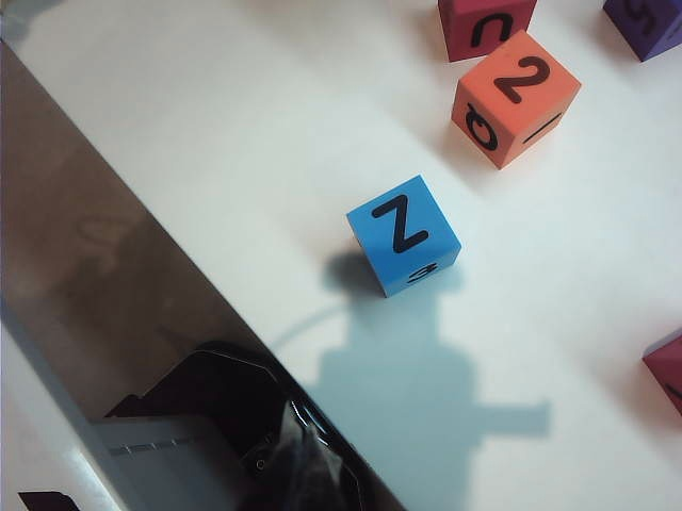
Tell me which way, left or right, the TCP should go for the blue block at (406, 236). right
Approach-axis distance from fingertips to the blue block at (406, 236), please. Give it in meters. 0.180 m
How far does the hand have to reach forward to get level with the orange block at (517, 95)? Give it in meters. 0.233 m
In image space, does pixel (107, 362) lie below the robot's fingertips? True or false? false
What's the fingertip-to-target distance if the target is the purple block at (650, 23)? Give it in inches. 13.7 in
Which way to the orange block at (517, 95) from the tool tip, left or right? right
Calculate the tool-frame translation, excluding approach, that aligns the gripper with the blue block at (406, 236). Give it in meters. 0.039 m to the right, 0.055 m down
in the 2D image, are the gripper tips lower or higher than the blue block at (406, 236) lower
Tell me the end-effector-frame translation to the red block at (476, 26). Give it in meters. 0.087 m to the right, 0.043 m up, 0.287 m forward
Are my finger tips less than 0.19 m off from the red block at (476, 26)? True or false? false
